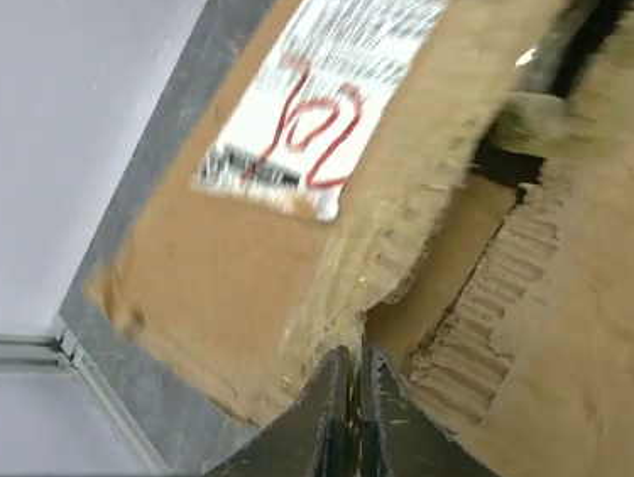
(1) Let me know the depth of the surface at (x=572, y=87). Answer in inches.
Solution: 7.0
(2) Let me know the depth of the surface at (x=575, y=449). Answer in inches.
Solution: 5.7
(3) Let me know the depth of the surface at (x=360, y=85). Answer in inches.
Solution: 7.8
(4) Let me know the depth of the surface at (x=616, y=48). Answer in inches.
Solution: 7.0
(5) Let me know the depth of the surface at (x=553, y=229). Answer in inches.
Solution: 6.6
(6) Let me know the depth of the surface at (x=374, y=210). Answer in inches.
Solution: 7.0
